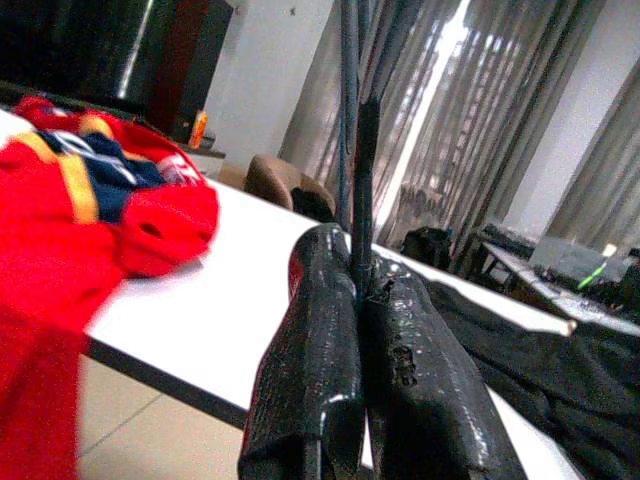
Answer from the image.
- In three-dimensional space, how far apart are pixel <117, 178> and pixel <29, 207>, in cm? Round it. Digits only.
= 10
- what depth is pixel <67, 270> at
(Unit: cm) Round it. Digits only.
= 31
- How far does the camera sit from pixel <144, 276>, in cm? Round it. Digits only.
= 37
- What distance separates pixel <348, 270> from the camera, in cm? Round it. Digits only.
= 8
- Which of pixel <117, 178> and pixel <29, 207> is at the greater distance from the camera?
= pixel <117, 178>
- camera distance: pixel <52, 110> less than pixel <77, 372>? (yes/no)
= no
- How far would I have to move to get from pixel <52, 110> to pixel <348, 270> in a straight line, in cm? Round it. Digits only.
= 58
